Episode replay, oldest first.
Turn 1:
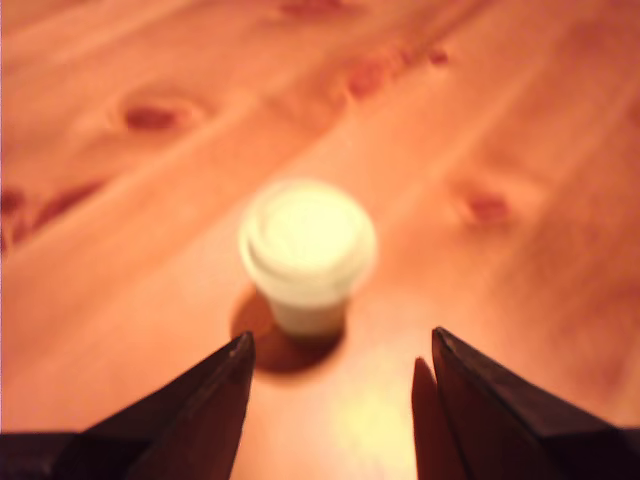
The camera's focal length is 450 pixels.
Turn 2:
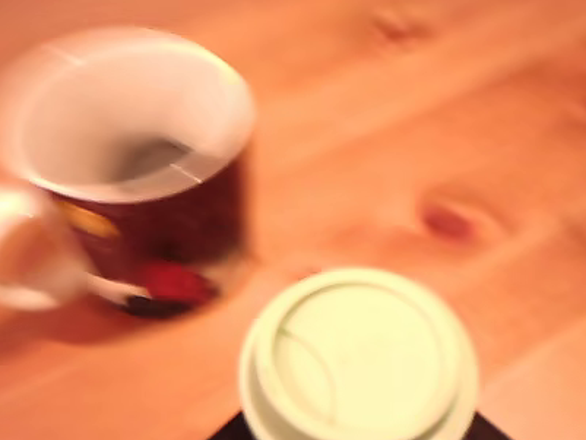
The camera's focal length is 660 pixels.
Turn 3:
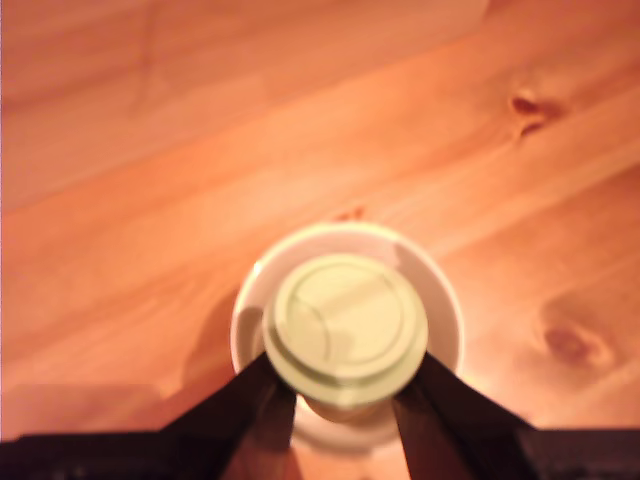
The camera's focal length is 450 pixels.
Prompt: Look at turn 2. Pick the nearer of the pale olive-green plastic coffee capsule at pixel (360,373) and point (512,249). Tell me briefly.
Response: Going with the pale olive-green plastic coffee capsule at pixel (360,373).

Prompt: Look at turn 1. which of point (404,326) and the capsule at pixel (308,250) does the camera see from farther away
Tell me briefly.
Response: Point (404,326), I'd say.

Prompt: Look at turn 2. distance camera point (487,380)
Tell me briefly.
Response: Point (487,380) sits about 0.245 m away.

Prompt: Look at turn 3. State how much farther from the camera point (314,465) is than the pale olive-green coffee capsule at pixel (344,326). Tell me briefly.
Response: Approximately 0.113 m.

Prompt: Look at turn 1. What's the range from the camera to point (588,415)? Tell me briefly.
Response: I'd say 0.079 m.

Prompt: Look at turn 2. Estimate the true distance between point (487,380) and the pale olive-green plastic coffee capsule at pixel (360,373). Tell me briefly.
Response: Looks like 0.171 m.

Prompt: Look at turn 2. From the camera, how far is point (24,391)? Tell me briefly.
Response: Estimated at 0.251 m.

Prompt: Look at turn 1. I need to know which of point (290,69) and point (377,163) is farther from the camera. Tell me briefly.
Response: Point (290,69) is the more distant one.

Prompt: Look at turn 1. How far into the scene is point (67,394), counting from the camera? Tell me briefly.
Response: Roughly 0.132 m from the viewpoint.

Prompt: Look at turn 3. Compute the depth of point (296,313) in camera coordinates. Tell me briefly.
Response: Its depth is about 0.103 m.

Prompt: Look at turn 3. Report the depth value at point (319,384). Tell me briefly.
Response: About 0.096 m from the camera.

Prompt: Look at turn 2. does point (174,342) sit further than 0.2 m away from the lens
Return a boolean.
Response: true

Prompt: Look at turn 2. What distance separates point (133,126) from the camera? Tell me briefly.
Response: The camera is 0.275 m from point (133,126).

